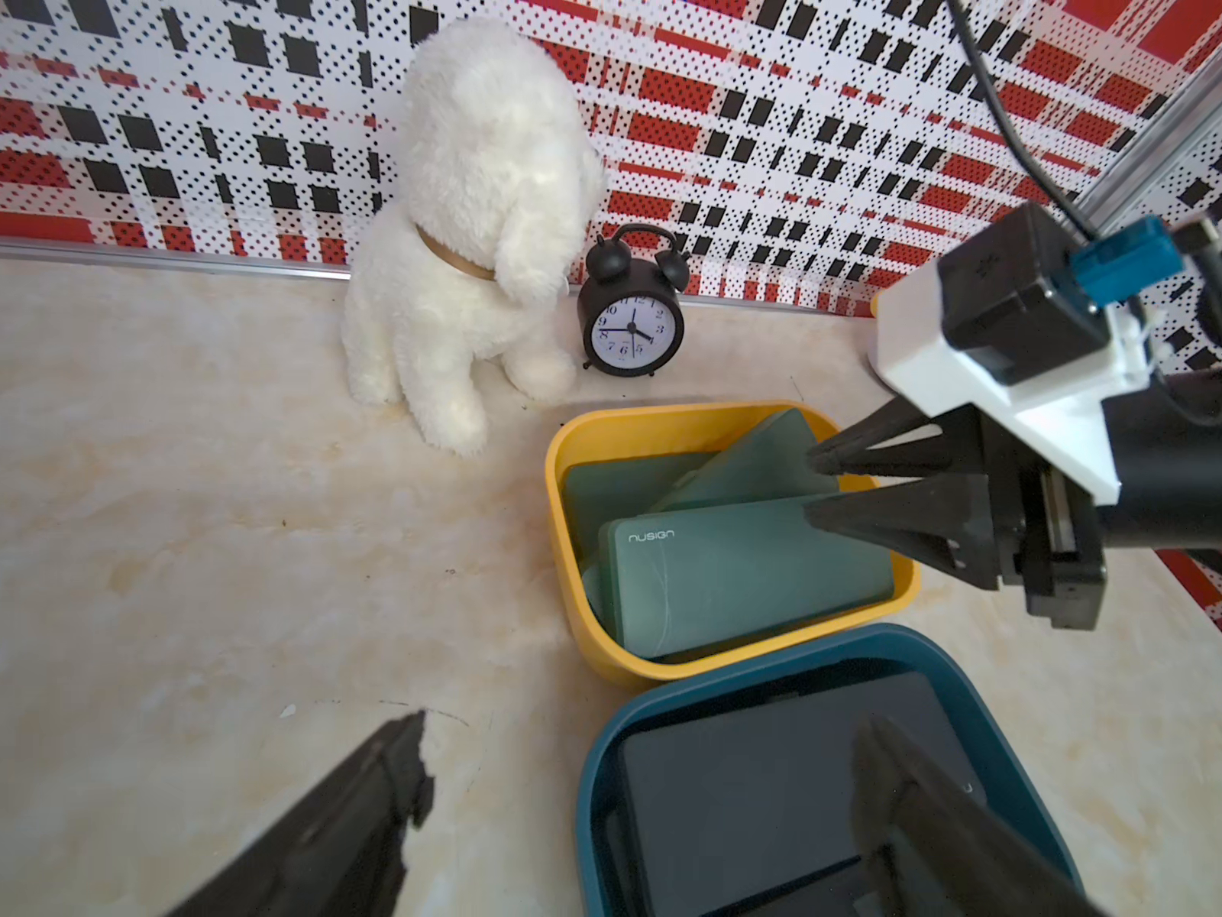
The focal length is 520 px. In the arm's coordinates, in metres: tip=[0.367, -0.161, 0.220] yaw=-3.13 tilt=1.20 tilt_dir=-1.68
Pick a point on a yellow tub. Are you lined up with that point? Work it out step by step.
Yellow tub: at (683, 428)
Going straight down, the gripper lands at: (507, 856)
Error right in the picture ≈ 0.085 m
Error up in the picture ≈ 0.232 m
Picture right, in the arm's axes = (cos(yaw), sin(yaw)) = (cos(-3.13), sin(-3.13)) = (-1.000, -0.012)
Picture up, in the arm's axes = (-sin(yaw), cos(yaw)) = (0.012, -1.000)
Move = error right · picture right + error up · picture up = 0.085 · (-1.000, -0.012) + 0.232 · (0.012, -1.000) = (-0.082, -0.233) m
Goal = tip + move = (0.367, -0.161) + (-0.082, -0.233) = (0.285, -0.394) m
Distance to move = √((-0.082)² + (-0.233)²) = 0.247 m
Lined up (within 0.02 m)? 0.247 ≥ 0.02, so no
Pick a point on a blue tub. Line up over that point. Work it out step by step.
Blue tub: at (877, 651)
Going straight down, the gripper lands at: (507, 856)
Error right in the picture ≈ 0.200 m
Error up in the picture ≈ 0.092 m
Picture right, in the arm's axes = (cos(yaw), sin(yaw)) = (cos(-3.13), sin(-3.13)) = (-1.000, -0.012)
Picture up, in the arm's axes = (-sin(yaw), cos(yaw)) = (0.012, -1.000)
Move = error right · picture right + error up · picture up = 0.200 · (-1.000, -0.012) + 0.092 · (0.012, -1.000) = (-0.199, -0.094) m
Goal = tip + move = (0.367, -0.161) + (-0.199, -0.094) = (0.168, -0.255) m
Distance to move = √((-0.199)² + (-0.094)²) = 0.220 m
Lined up already (within 0.02 m)? 0.220 ≥ 0.02, so no
